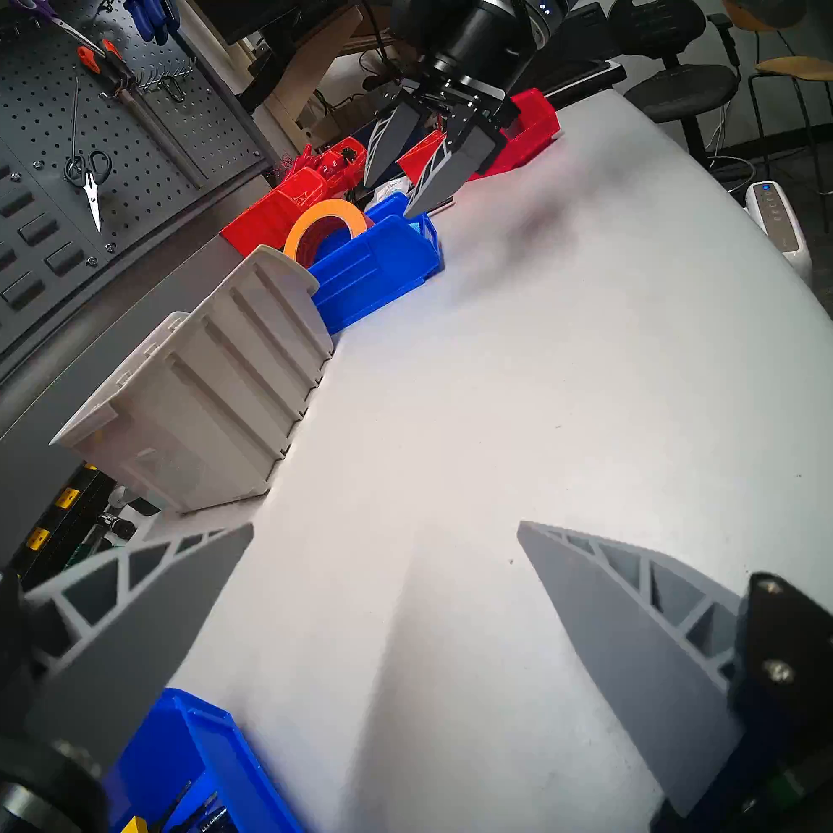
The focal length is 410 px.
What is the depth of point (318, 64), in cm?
87.5
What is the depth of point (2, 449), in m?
0.353
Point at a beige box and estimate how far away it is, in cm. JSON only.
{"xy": [207, 402], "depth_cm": 27.8}
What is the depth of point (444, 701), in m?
0.136
